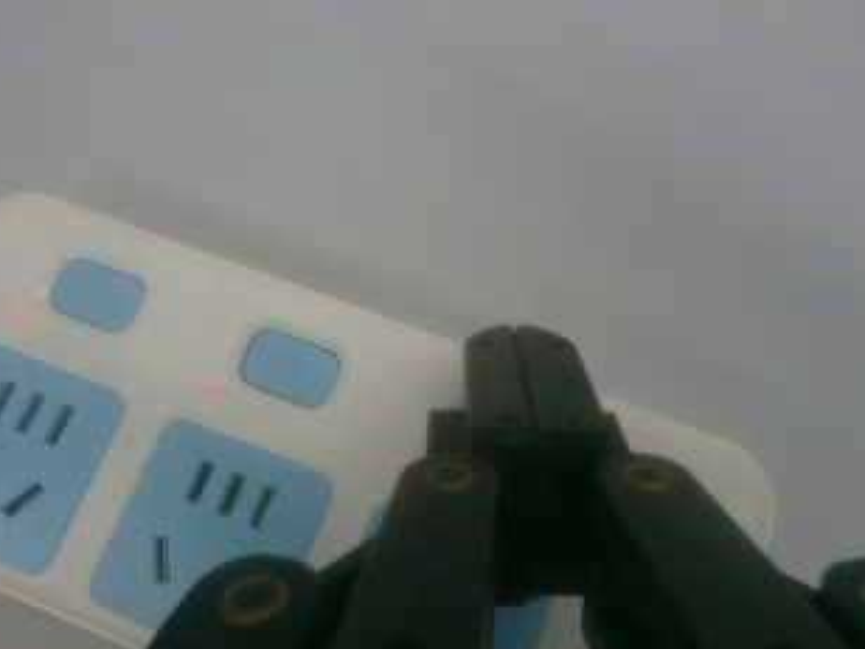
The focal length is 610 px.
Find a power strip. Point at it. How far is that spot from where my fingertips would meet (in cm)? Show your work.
Where the fingertips would meet: pixel (507, 372), depth ≈ 11.2 cm
Power strip: pixel (147, 414), depth ≈ 11.2 cm
Ahead = object depth − fingertip depth = 11.2 − 11.2 = 0.0 cm
Right of the fingertips ≈ -6.7 cm
Down from the fingertips ≈ 0.8 cm
Distance = √(ahead² + right² + down²) = √(0.0² + (-6.7)² + 0.8²) = 6.7 cm
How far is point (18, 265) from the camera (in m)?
0.121
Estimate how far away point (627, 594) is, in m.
0.062
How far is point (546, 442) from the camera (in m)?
0.077
